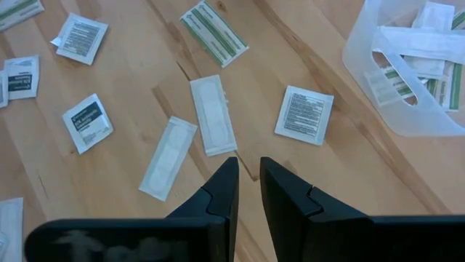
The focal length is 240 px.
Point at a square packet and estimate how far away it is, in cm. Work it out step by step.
Location: (304, 113)
Edges: (297, 139), (311, 90)
Span in the image = sqrt((311 - 297)^2 + (139 - 90)^2) = 51 px
True span: about 5.6 cm
Distance = focal length * true span / span in the image = 240 * 5.6 / 51 = 26.4 cm
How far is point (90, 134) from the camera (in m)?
0.276
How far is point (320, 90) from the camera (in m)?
0.259
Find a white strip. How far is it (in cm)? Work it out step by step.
Location: (212, 115)
Edges: (204, 77), (221, 153)
Span in the image = sqrt((221 - 204)^2 + (153 - 77)^2) = 78 px
True span: about 9.0 cm
Distance = focal length * true span / span in the image = 240 * 9.0 / 78 = 27.7 cm
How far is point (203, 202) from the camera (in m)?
0.065
